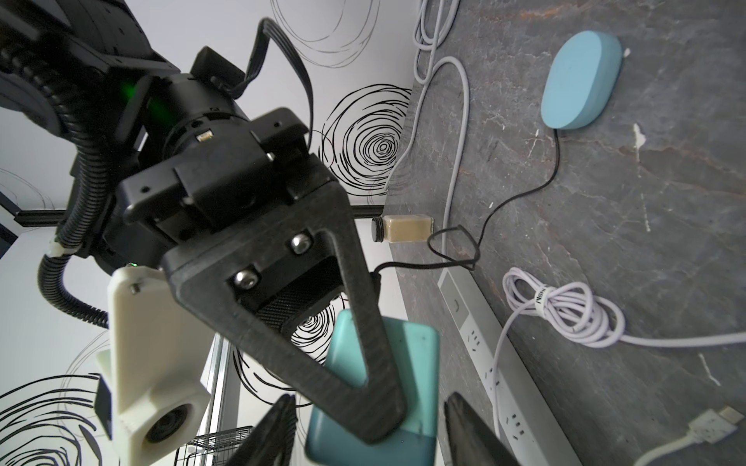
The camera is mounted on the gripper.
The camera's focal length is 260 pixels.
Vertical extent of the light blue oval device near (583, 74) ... 2.5 cm
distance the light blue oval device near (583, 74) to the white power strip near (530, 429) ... 27.4 cm
